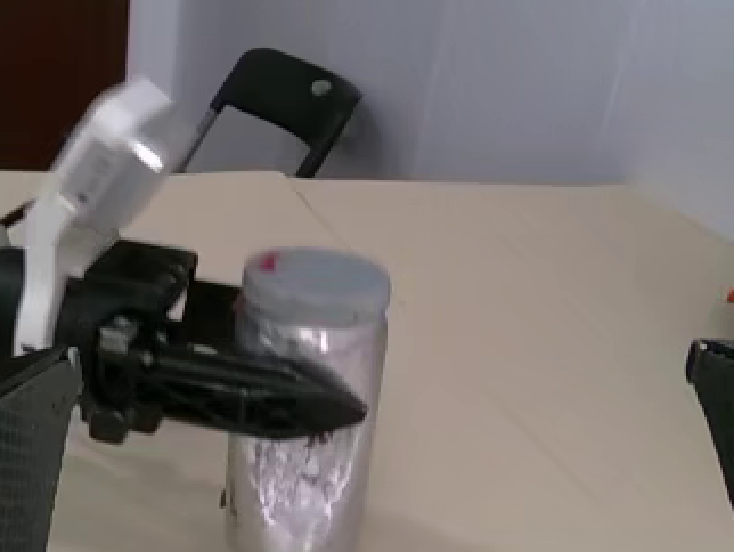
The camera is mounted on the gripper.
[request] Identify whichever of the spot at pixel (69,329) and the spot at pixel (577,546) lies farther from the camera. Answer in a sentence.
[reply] Of the spot at pixel (69,329) and the spot at pixel (577,546), the one with the larger depth is the spot at pixel (577,546).
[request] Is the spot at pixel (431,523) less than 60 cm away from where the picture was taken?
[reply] yes
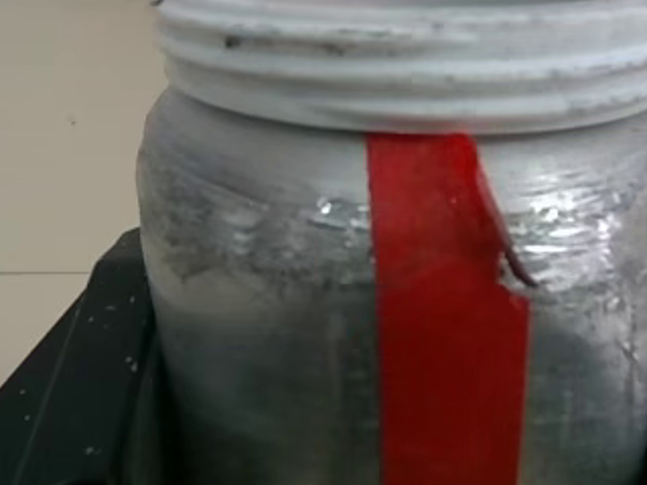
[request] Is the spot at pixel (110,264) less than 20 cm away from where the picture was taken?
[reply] yes
